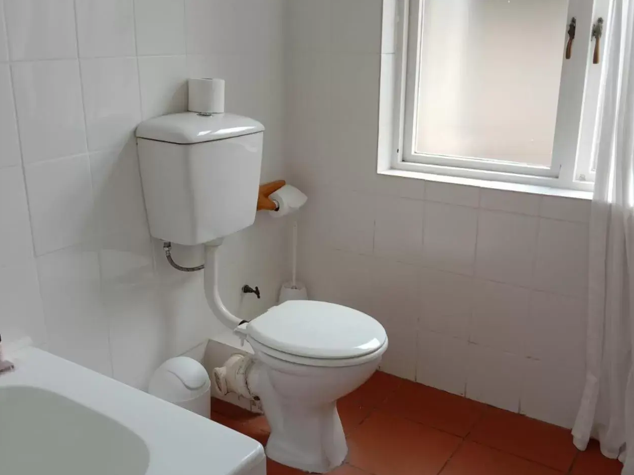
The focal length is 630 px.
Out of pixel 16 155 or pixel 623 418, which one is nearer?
pixel 16 155

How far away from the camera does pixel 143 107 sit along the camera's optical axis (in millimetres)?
1827

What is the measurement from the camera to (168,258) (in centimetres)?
196

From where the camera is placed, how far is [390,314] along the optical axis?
237 cm

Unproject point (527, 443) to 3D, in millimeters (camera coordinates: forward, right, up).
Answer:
(2031, 678, -661)

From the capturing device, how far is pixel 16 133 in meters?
1.51

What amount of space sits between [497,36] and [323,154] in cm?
73

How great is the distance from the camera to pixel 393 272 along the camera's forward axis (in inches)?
91.4

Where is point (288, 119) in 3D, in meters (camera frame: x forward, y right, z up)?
(2.41, -0.11, 0.45)

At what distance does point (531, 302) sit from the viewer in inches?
81.0

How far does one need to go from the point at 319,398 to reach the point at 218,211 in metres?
0.63

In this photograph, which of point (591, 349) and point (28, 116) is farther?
point (591, 349)

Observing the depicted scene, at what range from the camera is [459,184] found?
6.90 ft

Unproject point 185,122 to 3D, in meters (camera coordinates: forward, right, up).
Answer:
(1.80, -0.38, 0.33)

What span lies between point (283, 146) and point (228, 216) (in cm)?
58

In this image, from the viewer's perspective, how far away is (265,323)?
183 cm

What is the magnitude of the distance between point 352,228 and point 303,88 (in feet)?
1.81

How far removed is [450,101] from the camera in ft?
7.35

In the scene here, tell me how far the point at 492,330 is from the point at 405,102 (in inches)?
34.1

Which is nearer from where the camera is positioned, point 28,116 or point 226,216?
point 28,116

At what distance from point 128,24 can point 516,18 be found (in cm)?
121
